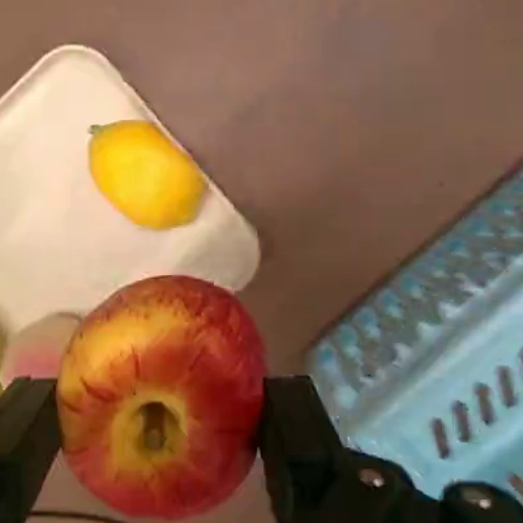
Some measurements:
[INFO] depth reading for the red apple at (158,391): 12.0 cm
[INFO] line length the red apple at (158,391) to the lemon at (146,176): 21.5 cm
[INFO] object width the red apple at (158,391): 5.1 cm
